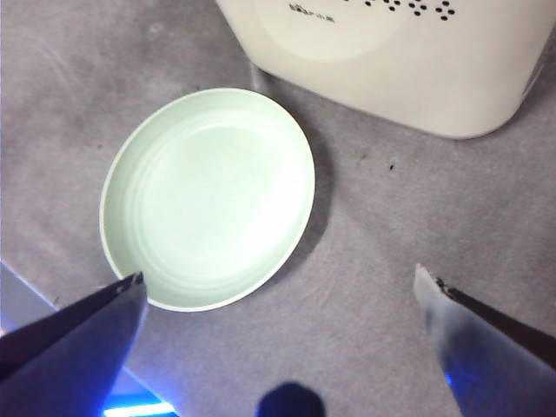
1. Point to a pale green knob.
Not in this picture
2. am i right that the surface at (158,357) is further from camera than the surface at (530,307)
Yes
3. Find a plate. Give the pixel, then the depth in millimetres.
(209,198), 351 millimeters
